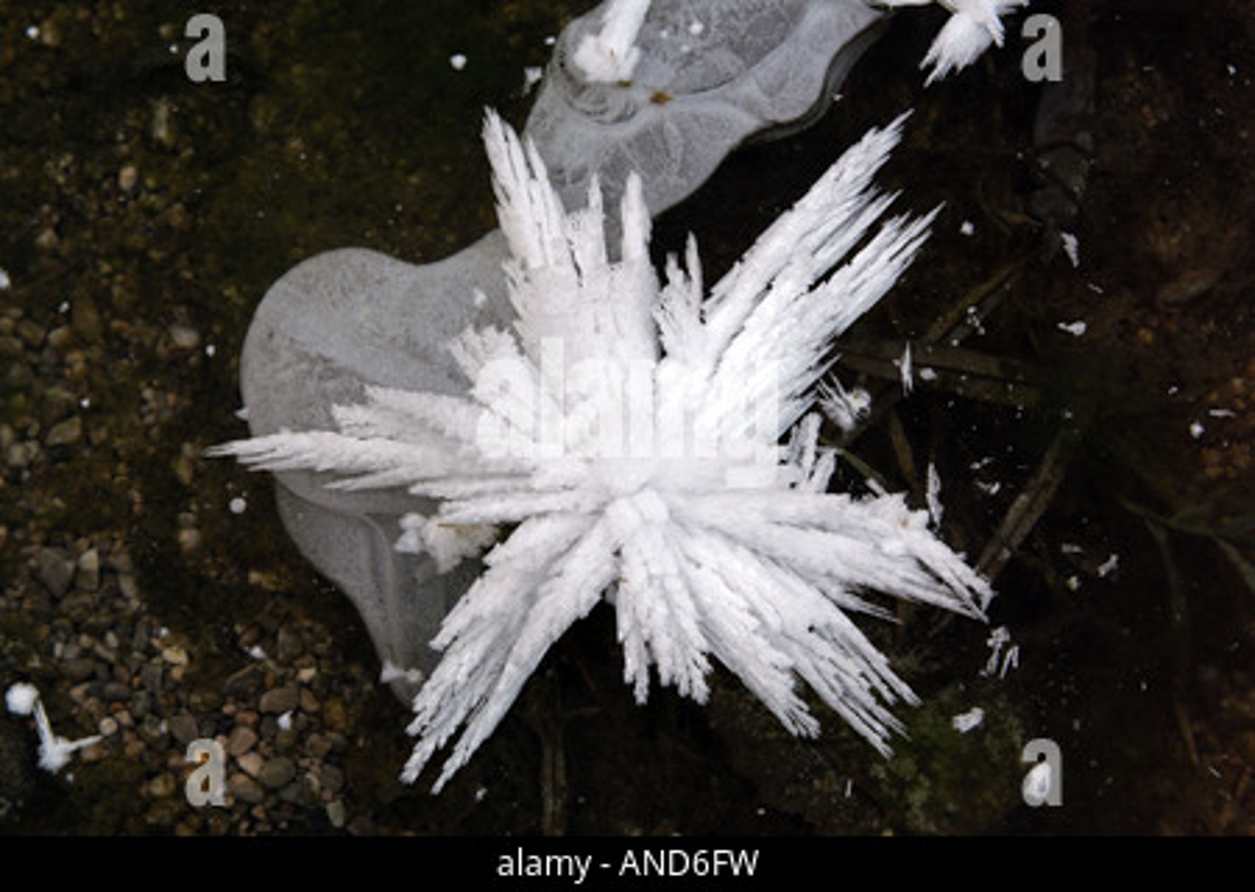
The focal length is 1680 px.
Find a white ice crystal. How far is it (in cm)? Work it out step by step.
Pixel: (653, 461)
Endpoints: (218, 450), (815, 427)
Size in pixels = sqrt((815 - 218)^2 + (450 - 427)^2) = 597 px
Actual size ≈ 9.0 cm
Distance = focal length * actual size / size in pixels = 1680 * 9.0 / 597 = 25.3 cm
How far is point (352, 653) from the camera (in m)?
0.281
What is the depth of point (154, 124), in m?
0.285
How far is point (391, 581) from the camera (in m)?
0.274
